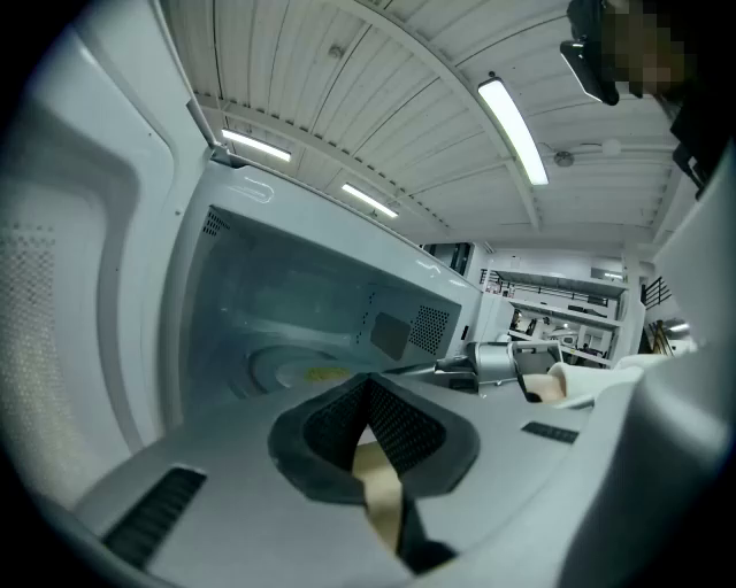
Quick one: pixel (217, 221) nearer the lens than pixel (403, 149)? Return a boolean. true
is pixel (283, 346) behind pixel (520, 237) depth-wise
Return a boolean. false
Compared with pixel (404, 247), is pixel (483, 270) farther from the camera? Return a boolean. true
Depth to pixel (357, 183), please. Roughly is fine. 364 cm
